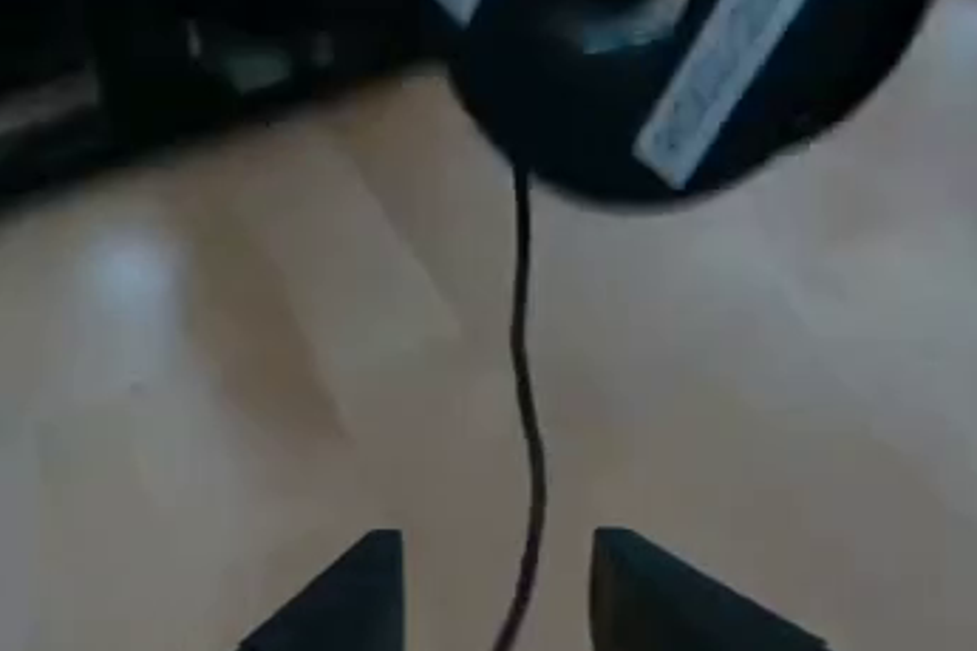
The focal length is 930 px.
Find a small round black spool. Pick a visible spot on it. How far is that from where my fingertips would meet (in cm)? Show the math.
Where the fingertips would meet: pixel (501, 567), depth ≈ 10.9 cm
Small round black spool: pixel (556, 91), depth ≈ 13.6 cm
Ahead = object depth - fingertip depth = 13.6 - 10.9 = 2.7 cm
Right of the fingertips ≈ 1.1 cm
Down from the fingertips ≈ -6.5 cm
Straight-line distance = √(ahead² + right² + down²) = √(2.7² + 1.1² + (-6.5)²) = 7.1 cm
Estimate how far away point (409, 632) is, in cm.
18.7
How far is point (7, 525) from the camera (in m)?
0.245
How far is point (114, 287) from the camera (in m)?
0.340
